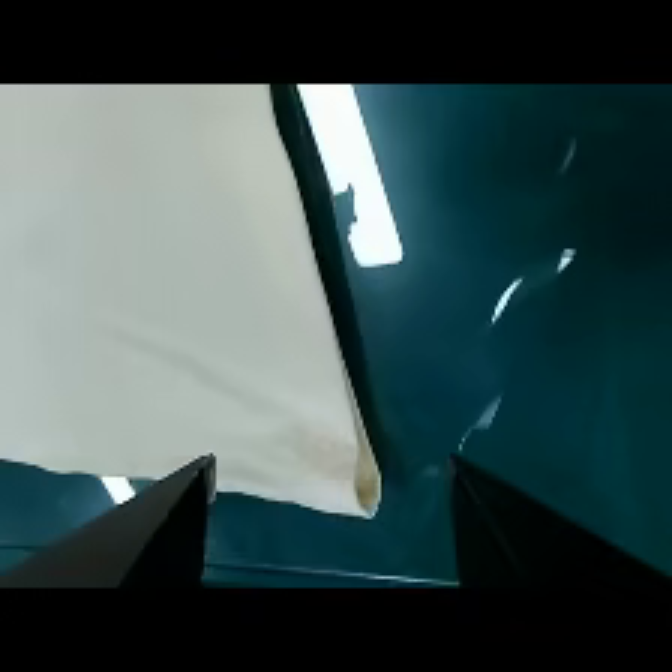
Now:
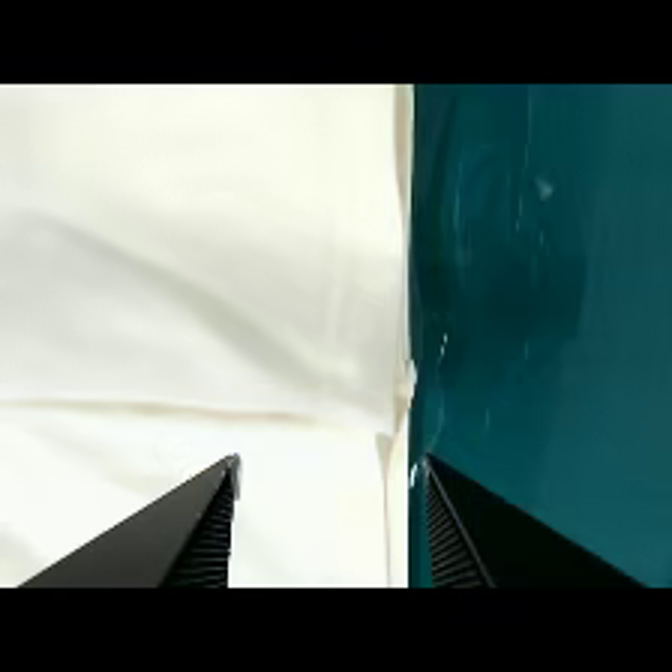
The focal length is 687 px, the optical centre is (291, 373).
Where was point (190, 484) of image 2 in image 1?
on the gripper
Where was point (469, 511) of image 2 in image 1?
on the gripper
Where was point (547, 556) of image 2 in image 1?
on the gripper
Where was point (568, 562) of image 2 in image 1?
on the gripper
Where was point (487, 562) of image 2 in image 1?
on the gripper
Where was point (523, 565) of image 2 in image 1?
on the gripper
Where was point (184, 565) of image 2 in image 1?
on the gripper
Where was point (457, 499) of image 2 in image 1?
on the gripper
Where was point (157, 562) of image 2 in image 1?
on the gripper
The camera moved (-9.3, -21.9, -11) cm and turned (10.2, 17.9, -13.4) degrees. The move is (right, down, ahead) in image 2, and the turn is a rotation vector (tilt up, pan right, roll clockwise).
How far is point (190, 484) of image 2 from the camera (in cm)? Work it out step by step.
Same point in image 1: it moves with the camera, so can't triangulate
Estimated depth ≈ 14.9 cm
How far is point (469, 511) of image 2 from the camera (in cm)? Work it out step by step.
Same point in image 1: it moves with the camera, so can't triangulate
Estimated depth ≈ 13.0 cm
